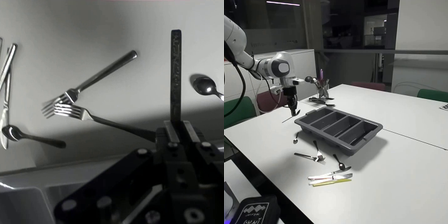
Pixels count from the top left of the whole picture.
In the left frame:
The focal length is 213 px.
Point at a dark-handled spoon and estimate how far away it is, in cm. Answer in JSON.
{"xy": [34, 137], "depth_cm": 43.2}
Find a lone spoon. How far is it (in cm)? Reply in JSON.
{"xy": [223, 98], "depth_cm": 35.9}
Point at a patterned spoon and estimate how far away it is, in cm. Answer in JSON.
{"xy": [175, 75], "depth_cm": 16.5}
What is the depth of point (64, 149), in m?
0.434
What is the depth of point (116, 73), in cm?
37.3
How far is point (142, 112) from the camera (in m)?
0.388
